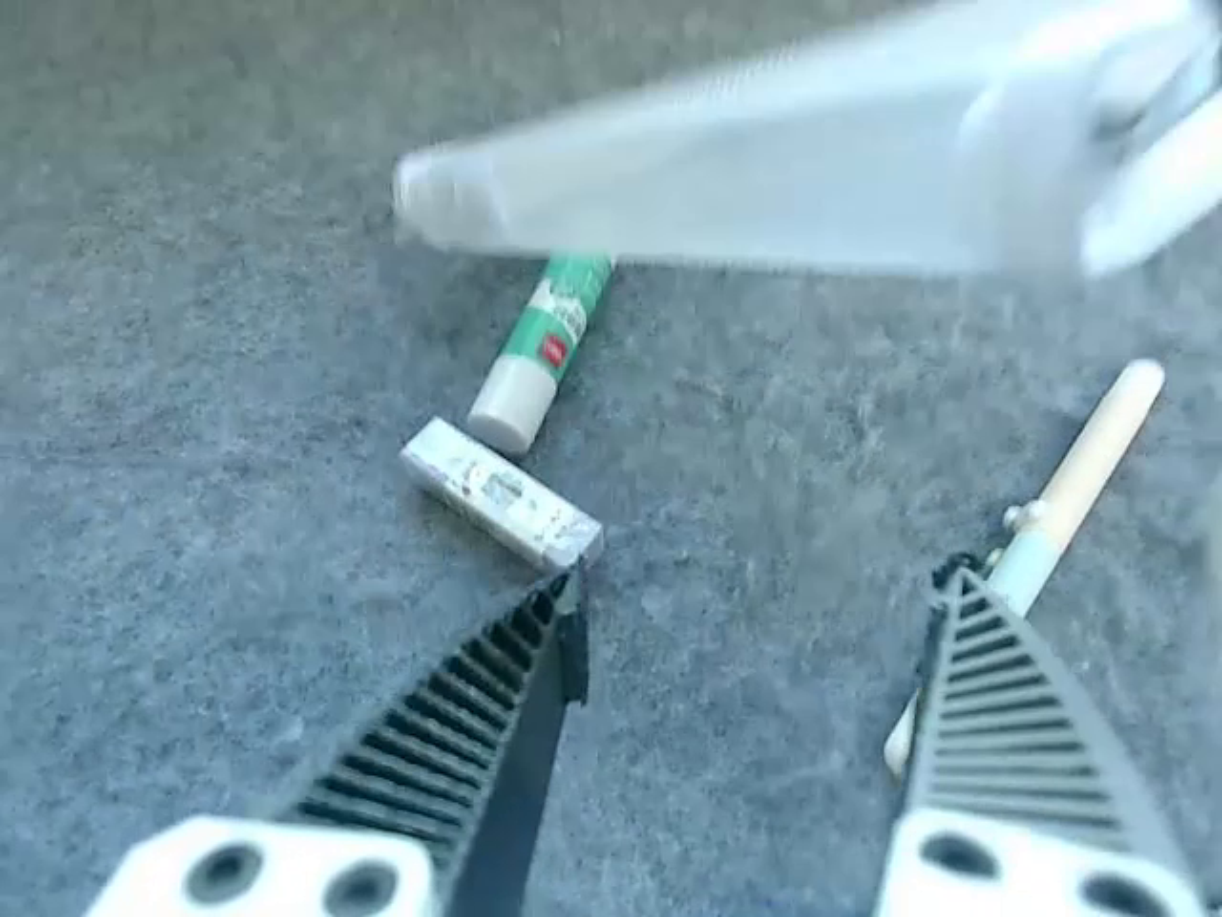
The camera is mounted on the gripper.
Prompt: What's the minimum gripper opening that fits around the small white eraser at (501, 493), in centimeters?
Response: 1.9cm.

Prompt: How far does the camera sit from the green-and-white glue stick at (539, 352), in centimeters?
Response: 25.8cm.

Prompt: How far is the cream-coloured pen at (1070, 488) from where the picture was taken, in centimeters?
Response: 23.9cm.

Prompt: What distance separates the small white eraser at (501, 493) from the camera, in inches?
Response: 9.4in.

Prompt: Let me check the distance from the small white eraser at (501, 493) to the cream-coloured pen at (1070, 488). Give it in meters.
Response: 0.157m.

